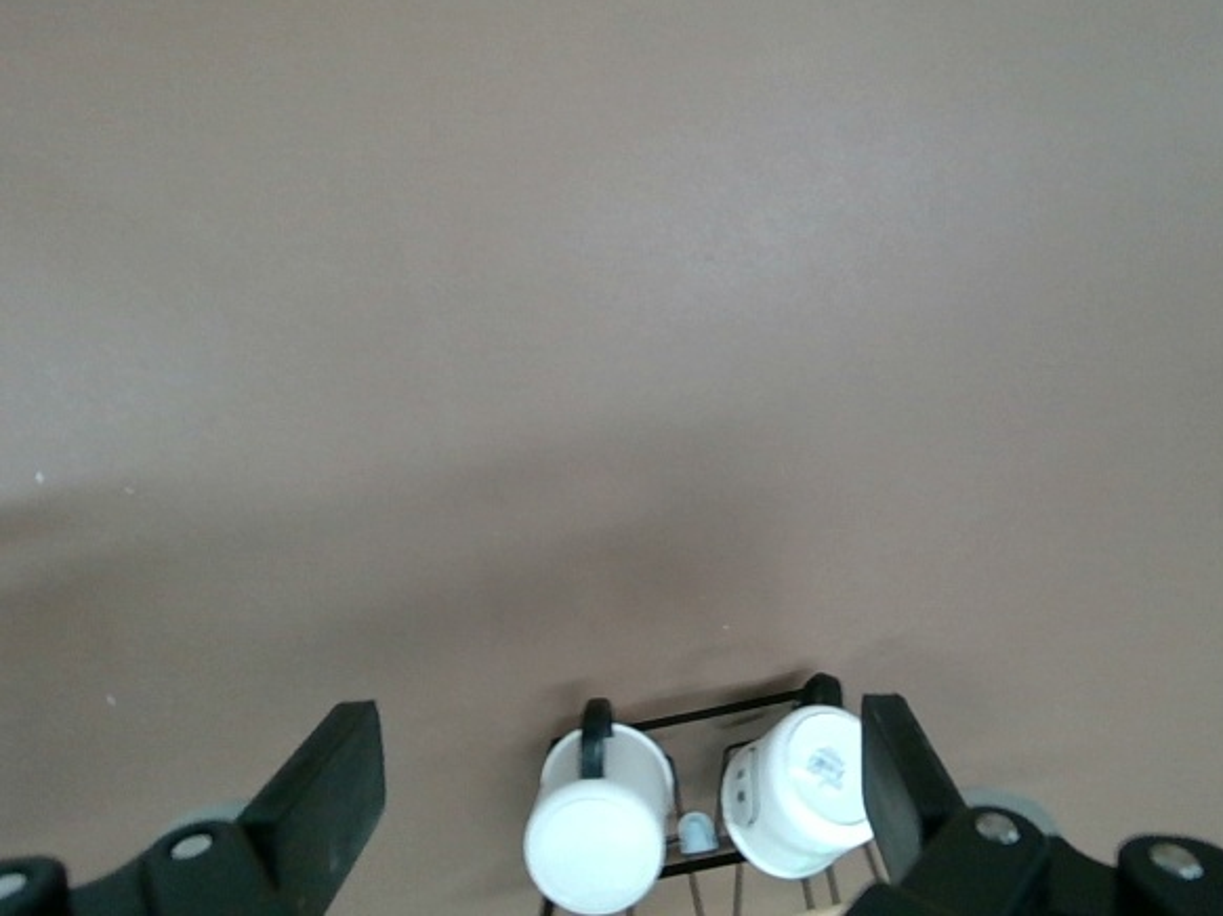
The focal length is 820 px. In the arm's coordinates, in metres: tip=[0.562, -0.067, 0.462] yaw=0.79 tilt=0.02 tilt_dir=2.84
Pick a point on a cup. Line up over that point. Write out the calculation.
Cup: at (791, 795)
Going straight down, the gripper lands at: (663, 434)
Gap right in the image: about 0.079 m
Gap up in the image: about -0.213 m
Image right, in the arm's axes = (cos(yaw), sin(yaw)) = (cos(0.79), sin(0.79)) = (0.704, 0.710)
Image up, in the arm's axes = (-sin(yaw), cos(yaw)) = (-0.710, 0.704)
Move = gap right * image right + gap up * image up = 0.079 * (0.704, 0.710) + (-0.213) * (-0.710, 0.704) = (0.207, -0.094) m
Goal = tip + move = (0.562, -0.067) + (0.207, -0.094) = (0.769, -0.161) m
Length of the move = sqrt(0.207^2 + (-0.094)^2) = 0.227 m
Lined up before the move (within 0.02 m)? 0.227 >= 0.02, so no
